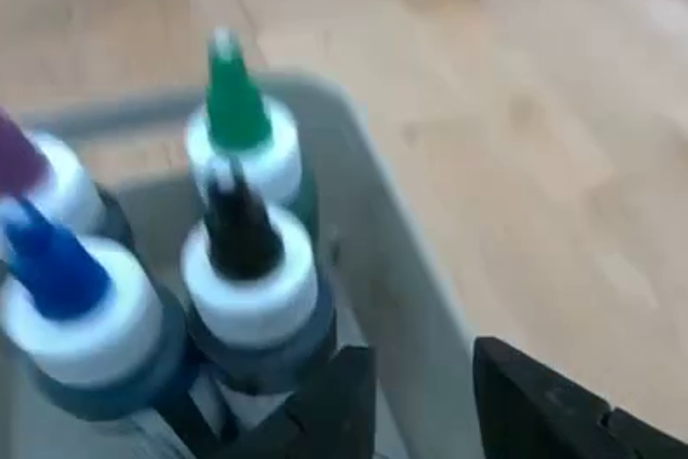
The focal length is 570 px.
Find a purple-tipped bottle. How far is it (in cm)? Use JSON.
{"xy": [14, 164], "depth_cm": 11.6}
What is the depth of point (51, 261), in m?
0.10
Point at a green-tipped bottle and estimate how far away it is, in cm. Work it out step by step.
Pixel: (242, 129)
Edges: (190, 161), (293, 125)
Apparent size = √((293 − 190)² + (161 − 125)²) = 109 px
Real size ≈ 2.6 cm
Depth = focal length × real size ÷ apparent size = 570 × 2.6 ÷ 109 = 13.6 cm
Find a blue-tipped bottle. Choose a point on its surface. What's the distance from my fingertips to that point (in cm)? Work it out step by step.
Where the fingertips would meet: at (425, 358), depth ≈ 10.9 cm
Blue-tipped bottle: at (92, 320), depth ≈ 10.8 cm
Ahead = object depth − fingertip depth = 10.8 − 10.9 = -0.1 cm
Right of the fingertips ≈ -6.4 cm
Down from the fingertips ≈ -0.7 cm
Distance = √(ahead² + right² + down²) = √((-0.1)² + (-6.4)² + (-0.7)²) = 6.4 cm
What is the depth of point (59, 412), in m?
0.19
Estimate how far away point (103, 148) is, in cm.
26.5
